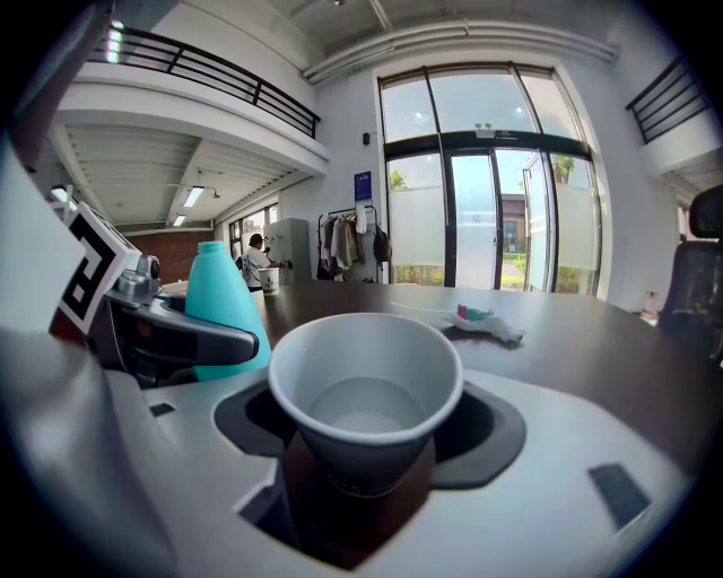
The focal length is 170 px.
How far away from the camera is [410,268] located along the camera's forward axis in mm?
2667

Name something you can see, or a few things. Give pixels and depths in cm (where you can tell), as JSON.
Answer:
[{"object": "bottle", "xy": [220, 301], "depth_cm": 11.5}, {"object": "cup", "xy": [365, 395]}]

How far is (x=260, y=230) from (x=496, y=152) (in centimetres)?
549.5

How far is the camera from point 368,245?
8.313ft

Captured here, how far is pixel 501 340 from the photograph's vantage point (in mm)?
207

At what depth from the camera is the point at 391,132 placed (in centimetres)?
232.5

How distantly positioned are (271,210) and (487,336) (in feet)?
16.061

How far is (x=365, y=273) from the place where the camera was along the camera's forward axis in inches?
103.93

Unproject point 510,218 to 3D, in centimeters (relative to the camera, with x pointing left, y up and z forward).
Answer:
(-211.6, 92.6, 193.7)

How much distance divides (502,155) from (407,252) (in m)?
2.136

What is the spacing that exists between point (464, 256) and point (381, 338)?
2.635 meters

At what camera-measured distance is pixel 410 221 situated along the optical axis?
2520mm

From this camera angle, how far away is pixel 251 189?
3.367 metres

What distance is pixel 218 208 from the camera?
4.017 metres

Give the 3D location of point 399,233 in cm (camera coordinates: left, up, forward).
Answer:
(-56.1, 78.5, 263.4)

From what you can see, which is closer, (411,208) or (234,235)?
(411,208)

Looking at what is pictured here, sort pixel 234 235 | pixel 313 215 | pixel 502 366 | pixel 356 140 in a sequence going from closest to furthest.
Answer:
pixel 502 366 → pixel 356 140 → pixel 313 215 → pixel 234 235

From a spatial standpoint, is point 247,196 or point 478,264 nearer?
point 478,264
